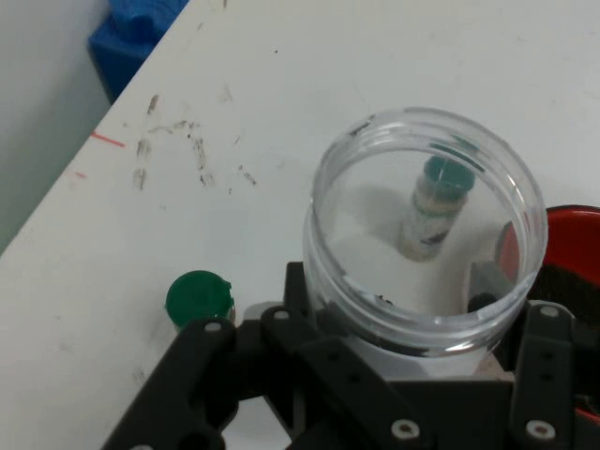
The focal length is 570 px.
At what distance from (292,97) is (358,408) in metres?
0.455

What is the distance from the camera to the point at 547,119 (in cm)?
52.0

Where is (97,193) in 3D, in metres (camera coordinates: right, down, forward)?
(-0.170, -0.025, 0.475)

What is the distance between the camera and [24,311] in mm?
423

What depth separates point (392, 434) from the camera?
0.093 meters

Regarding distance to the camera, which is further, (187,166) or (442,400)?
(187,166)

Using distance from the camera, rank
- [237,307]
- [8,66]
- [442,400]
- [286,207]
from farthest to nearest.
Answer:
[8,66], [286,207], [237,307], [442,400]

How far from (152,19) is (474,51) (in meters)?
0.356

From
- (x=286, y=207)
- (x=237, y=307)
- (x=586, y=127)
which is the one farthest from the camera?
(x=586, y=127)

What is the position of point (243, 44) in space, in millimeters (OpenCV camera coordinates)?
(-57, -177, 560)

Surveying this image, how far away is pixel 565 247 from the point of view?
421mm

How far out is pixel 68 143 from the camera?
695 mm

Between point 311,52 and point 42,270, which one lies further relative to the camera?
point 311,52

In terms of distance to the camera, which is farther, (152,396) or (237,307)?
(237,307)

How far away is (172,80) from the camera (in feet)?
1.761

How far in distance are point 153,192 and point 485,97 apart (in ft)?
1.030

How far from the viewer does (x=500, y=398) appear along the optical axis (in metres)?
0.113

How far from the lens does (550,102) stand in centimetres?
53.0

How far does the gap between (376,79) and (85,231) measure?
0.295 meters

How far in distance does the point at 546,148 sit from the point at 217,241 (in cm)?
29.8

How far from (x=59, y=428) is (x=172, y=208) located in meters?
0.181

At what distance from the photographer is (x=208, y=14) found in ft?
1.899

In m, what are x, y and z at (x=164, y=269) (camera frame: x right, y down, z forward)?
(-0.106, 0.035, 0.442)
